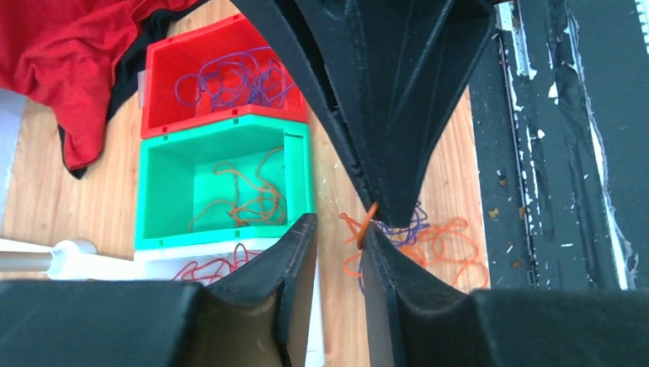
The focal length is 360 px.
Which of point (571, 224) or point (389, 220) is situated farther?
point (571, 224)

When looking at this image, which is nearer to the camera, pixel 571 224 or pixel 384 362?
pixel 384 362

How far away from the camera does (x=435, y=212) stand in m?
0.355

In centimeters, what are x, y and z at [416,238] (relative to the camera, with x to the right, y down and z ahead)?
(9.1, 5.5, 35.6)

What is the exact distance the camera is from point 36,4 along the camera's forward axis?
51.9 centimetres

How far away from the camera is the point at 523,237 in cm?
33.1

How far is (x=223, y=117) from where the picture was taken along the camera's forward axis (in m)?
0.372

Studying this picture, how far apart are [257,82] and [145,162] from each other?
0.530 feet

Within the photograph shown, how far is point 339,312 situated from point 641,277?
0.264 m

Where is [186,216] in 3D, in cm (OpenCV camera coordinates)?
(-16.4, 4.0, 44.1)

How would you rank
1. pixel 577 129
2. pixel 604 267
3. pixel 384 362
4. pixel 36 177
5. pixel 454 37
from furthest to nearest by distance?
pixel 36 177, pixel 577 129, pixel 604 267, pixel 454 37, pixel 384 362

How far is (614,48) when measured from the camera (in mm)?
322

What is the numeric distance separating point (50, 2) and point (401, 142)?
24.74 inches

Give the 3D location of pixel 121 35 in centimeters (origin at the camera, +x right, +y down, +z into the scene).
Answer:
(-29.9, -21.8, 54.3)

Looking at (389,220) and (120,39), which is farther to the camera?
(120,39)

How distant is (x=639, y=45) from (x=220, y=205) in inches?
18.09

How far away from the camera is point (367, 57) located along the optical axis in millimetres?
93

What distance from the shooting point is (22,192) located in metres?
0.585

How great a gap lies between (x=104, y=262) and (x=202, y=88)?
25.4 cm

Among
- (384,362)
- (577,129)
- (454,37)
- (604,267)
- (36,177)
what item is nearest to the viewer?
(384,362)

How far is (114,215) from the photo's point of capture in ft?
1.666

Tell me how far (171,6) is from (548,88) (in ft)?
1.630

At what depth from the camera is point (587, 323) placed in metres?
0.032
